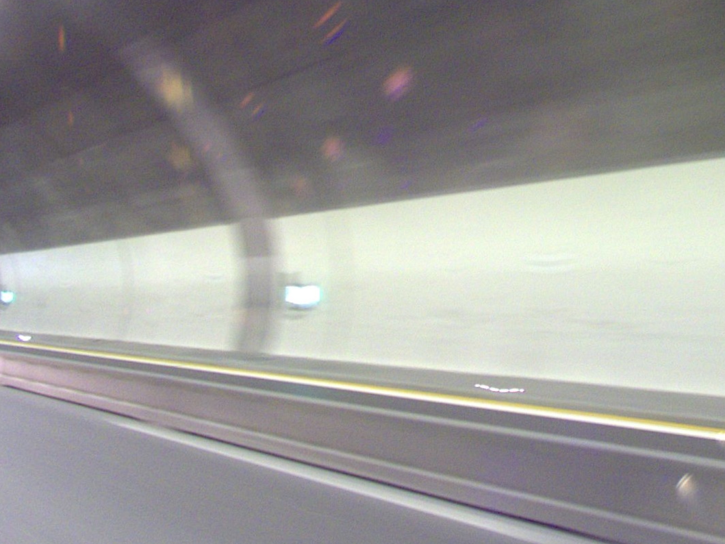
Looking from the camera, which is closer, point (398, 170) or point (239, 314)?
point (398, 170)

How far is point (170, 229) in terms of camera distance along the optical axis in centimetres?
1898

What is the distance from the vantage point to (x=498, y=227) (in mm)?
11007

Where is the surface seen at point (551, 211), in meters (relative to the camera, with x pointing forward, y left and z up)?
(10.18, -2.89, 0.90)

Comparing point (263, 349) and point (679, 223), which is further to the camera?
point (263, 349)

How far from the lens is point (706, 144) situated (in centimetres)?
829

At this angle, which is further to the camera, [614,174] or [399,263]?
[399,263]

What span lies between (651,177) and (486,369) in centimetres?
392

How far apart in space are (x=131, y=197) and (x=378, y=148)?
9932 millimetres

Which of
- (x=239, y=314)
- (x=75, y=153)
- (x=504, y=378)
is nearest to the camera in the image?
(x=504, y=378)

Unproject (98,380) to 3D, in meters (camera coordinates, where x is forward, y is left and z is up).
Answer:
(9.27, 3.34, -1.36)

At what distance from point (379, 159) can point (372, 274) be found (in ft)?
7.21

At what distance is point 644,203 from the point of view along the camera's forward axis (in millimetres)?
9061

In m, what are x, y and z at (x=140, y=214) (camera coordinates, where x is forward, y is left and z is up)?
(19.83, 6.04, 1.52)

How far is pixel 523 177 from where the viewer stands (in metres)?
10.4

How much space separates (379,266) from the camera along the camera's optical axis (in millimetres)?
13217

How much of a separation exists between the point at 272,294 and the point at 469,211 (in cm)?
612

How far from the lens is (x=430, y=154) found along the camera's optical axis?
1156cm

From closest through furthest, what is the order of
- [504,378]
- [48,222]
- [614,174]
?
[614,174] → [504,378] → [48,222]

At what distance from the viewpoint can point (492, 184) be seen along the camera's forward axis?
10864mm

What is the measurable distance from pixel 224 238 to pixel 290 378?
6.36 m

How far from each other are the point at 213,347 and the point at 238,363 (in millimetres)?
3530

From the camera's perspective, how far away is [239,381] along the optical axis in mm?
11798
